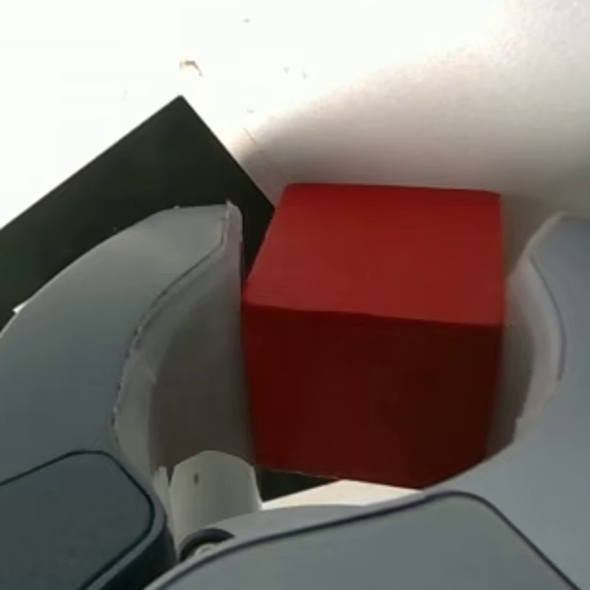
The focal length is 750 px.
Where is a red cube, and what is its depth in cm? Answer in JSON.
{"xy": [380, 329], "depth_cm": 11.1}
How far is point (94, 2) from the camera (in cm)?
13.6
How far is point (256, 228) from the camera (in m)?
0.157
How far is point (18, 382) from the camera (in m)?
0.087
